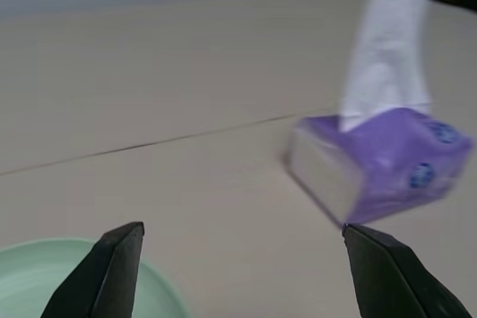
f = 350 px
The tissue box located at [400, 160] is the target; the vertical direction the pale green plate located at [7, 285] needs to travel in the image is up.
Compared with the pale green plate located at [7, 285], the tissue box located at [400, 160] sits to the right in the photo.
